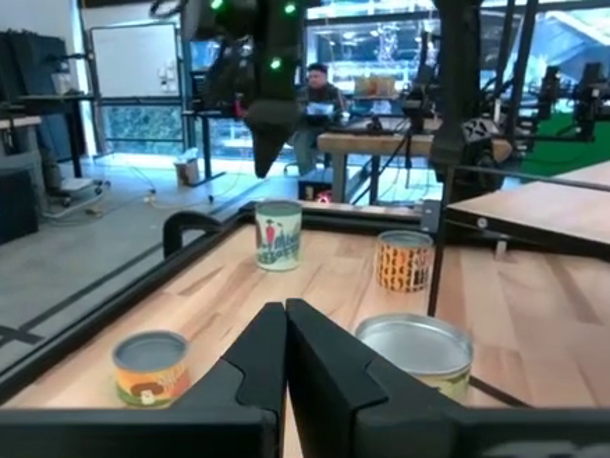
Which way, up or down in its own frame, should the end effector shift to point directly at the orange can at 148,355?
down
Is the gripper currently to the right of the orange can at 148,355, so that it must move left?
Yes.
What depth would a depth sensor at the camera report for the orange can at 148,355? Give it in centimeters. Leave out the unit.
38
